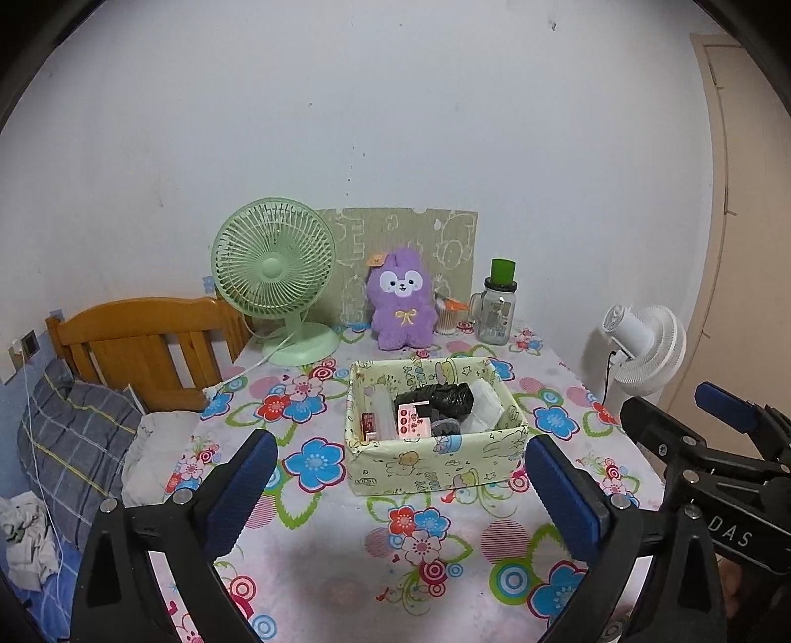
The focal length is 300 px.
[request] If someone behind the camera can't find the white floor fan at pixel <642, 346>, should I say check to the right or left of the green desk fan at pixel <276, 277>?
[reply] right
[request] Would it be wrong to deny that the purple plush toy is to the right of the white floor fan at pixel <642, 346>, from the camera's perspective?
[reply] no
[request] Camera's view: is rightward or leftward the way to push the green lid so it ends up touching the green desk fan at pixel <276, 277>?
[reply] leftward
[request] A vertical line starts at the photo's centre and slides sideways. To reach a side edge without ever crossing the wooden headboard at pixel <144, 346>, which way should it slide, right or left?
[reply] right
